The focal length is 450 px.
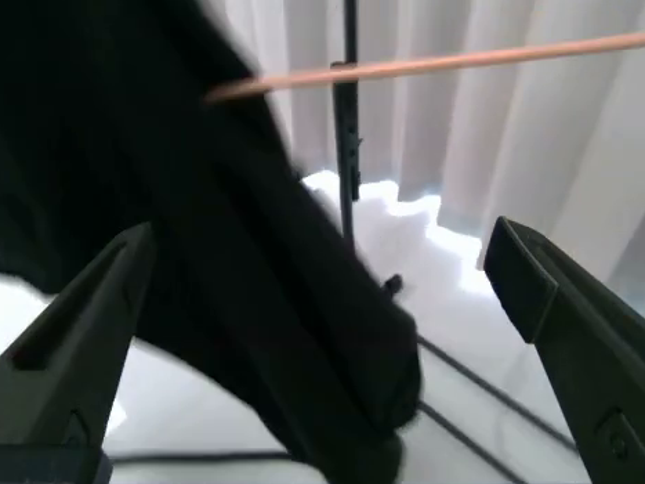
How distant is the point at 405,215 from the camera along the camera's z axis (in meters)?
1.491

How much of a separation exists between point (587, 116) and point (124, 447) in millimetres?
1313

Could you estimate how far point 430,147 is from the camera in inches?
54.28

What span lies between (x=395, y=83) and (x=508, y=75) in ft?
1.044

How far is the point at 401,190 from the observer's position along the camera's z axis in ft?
4.947

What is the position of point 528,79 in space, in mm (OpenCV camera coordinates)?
(473, -375, 1060)

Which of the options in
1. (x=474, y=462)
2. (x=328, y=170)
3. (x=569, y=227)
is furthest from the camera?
(x=328, y=170)

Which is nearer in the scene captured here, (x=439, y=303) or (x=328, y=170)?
(x=439, y=303)

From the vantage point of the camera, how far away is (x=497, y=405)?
1.068 m

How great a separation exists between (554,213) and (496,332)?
35.0 centimetres

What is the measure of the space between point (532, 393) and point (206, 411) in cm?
78.5

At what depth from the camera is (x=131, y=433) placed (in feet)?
3.468

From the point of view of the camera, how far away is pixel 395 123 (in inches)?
54.44

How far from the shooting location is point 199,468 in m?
0.989

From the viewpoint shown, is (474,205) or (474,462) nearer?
(474,462)

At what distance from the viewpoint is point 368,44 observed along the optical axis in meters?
1.304

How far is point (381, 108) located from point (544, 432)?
962mm

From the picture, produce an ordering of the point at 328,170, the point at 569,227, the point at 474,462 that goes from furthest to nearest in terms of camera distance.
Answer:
the point at 328,170 → the point at 569,227 → the point at 474,462

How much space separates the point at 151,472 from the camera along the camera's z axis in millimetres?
993

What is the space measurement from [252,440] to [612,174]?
1.029 metres

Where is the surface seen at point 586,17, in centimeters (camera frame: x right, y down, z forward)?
(51.6, -44.1, 90.7)

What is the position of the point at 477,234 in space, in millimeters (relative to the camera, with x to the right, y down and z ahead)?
(469, -24, 1398)

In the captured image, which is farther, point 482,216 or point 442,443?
point 482,216
